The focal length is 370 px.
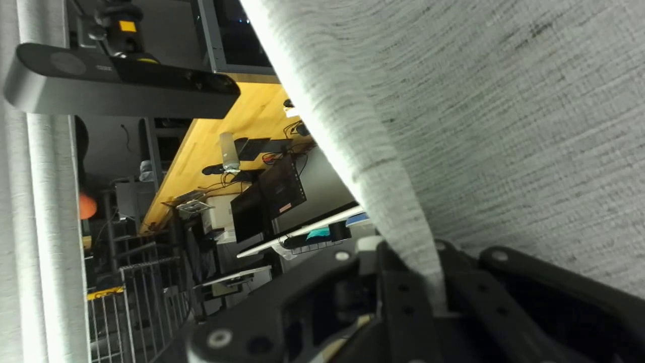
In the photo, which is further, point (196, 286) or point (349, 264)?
point (196, 286)

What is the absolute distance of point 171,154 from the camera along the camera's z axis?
3076mm

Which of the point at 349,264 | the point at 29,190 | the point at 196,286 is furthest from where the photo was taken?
the point at 196,286

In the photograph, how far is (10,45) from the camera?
1.14 m

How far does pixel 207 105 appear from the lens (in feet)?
1.07

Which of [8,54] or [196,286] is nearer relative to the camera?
[8,54]

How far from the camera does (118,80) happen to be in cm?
25.0

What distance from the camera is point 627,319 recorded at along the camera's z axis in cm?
9.1

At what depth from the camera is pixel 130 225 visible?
433.8 centimetres

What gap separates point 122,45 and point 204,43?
4.964 feet

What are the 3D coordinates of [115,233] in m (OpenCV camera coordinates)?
(-2.469, 0.604, 4.363)

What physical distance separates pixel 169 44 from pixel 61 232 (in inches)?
68.81

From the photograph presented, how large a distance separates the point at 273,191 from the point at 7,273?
1.53 metres

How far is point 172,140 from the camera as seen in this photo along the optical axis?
3.13 metres

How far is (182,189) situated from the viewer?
9.035ft

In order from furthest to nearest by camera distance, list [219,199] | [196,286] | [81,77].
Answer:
1. [196,286]
2. [219,199]
3. [81,77]

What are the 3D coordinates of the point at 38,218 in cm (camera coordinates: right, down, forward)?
(-79.5, 9.9, 102.7)

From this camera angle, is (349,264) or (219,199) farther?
(219,199)

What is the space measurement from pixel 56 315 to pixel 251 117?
1.20m

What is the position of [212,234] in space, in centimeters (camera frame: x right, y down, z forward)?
(-95.0, 44.1, 314.8)

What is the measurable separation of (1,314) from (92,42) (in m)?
1.02

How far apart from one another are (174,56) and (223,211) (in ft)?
4.13

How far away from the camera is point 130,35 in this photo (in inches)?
11.58
